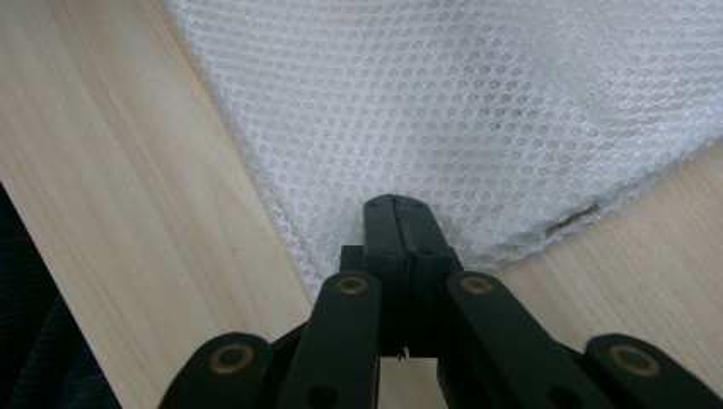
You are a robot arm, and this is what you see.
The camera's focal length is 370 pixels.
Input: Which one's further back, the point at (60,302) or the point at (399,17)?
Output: the point at (60,302)
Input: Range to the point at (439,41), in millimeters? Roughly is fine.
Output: 114 mm
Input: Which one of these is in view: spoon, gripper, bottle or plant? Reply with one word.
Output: Gripper
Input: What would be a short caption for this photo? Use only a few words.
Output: Bubble wrap on light wood
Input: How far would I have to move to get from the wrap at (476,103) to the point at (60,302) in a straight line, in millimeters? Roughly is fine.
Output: 183 mm
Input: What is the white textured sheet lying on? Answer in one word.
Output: Table
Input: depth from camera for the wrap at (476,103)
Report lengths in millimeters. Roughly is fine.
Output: 98 mm
